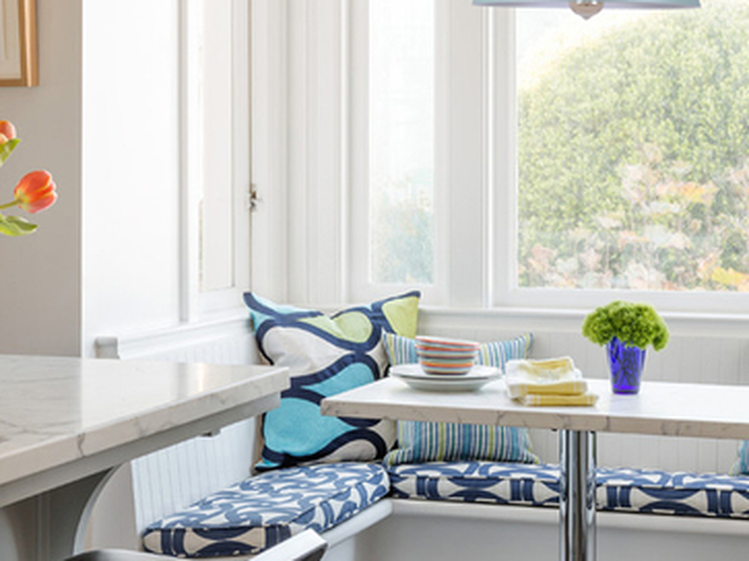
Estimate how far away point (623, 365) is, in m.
3.078
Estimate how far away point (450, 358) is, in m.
3.105
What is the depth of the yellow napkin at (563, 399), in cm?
287.8
